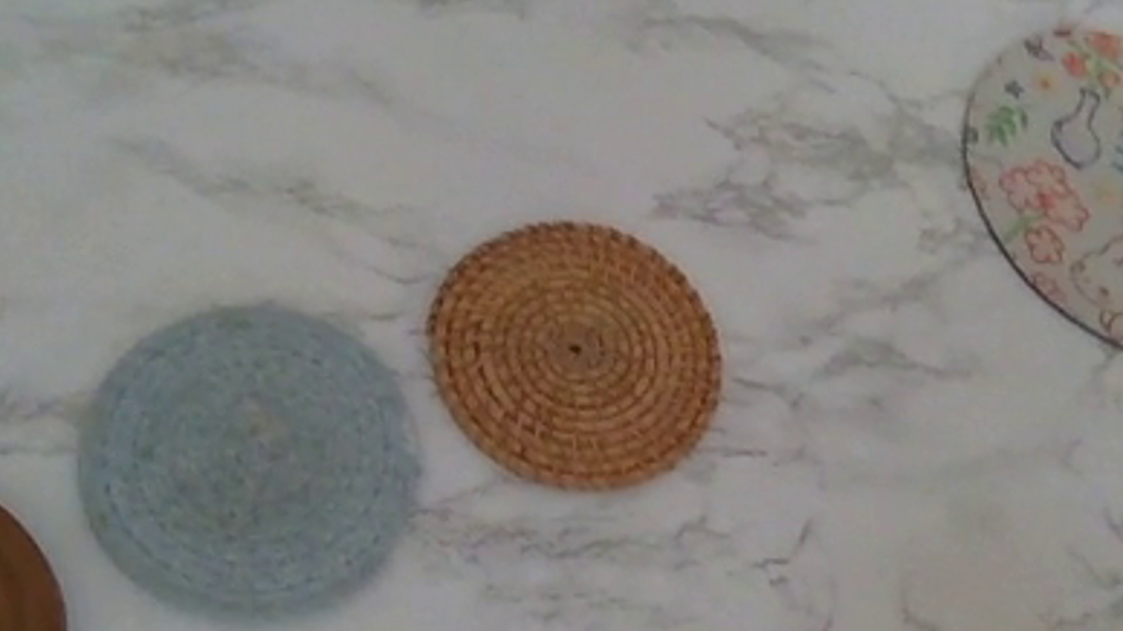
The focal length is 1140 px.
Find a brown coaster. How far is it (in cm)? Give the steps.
Pixel: (577, 357)
Edge pixels: (432, 356), (719, 356)
Size in the image = 719 - 432 = 287 px
Physical size ≈ 10.6 cm
Depth = focal length * physical size / size in the image = 1140 * 10.6 / 287 = 42.1 cm
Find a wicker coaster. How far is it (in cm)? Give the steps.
Pixel: (250, 467)
Edge pixels: (79, 461), (415, 461)
Size in the image = 415 - 79 = 336 px
Physical size ≈ 10.3 cm
Depth = focal length * physical size / size in the image = 1140 * 10.3 / 336 = 34.9 cm
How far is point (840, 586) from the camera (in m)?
0.402
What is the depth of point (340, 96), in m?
0.435
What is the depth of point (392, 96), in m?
0.441
